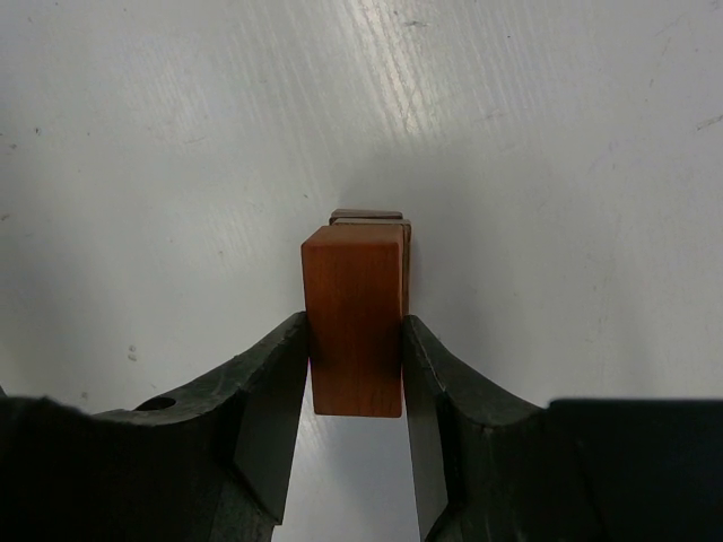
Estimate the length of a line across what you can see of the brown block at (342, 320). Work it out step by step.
Actual size: about 2.9 cm
Opposite edges: (308, 320), (400, 320)
Apparent size = 400 - 308 = 92 px
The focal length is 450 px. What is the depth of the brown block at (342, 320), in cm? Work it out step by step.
Depth = focal length * actual size / apparent size = 450 * 2.9 / 92 = 14.2 cm
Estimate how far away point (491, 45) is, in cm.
18.4
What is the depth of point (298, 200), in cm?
20.6
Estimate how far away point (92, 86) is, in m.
0.202
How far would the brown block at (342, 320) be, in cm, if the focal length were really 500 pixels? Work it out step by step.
Depth = focal length * actual size / apparent size = 500 * 2.9 / 92 = 15.8 cm
